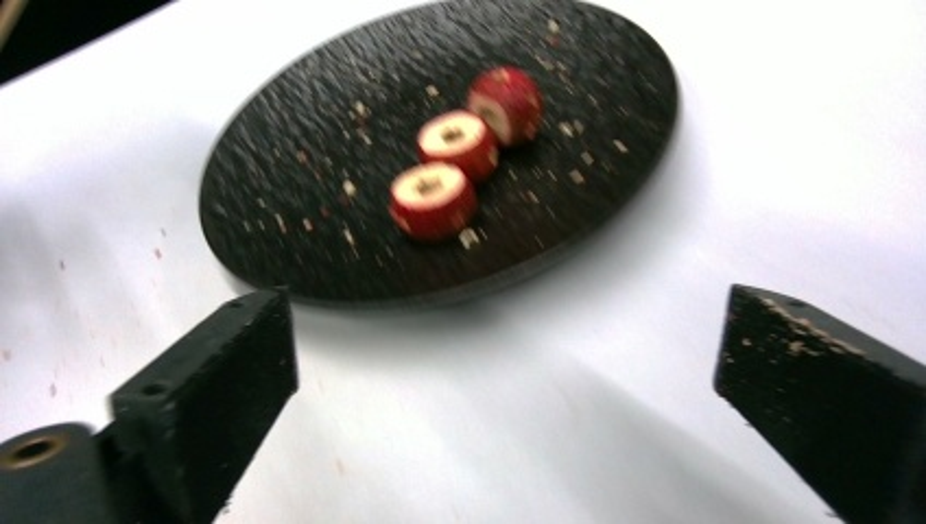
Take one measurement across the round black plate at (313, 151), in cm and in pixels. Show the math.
True size ~ 19.8 cm
Edges: (203, 231), (674, 75)
Size in pixels = sqrt((674 - 203)**2 + (231 - 75)**2) = 496 px
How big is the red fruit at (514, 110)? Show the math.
True size ~ 3.1 cm
Edges: (483, 74), (535, 133)
Size in pixels = sqrt((535 - 483)**2 + (133 - 74)**2) = 79 px
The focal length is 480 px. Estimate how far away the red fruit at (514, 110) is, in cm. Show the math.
Distance from the camera = focal length * true size / size in pixels = 480 * 3.1 / 79 = 18.8 cm
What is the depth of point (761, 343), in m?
0.08
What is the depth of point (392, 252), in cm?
17.4
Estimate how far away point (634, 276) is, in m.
0.16
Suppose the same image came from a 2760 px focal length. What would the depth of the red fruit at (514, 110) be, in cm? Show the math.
Distance from the camera = focal length * true size / size in pixels = 2760 * 3.1 / 79 = 108.3 cm
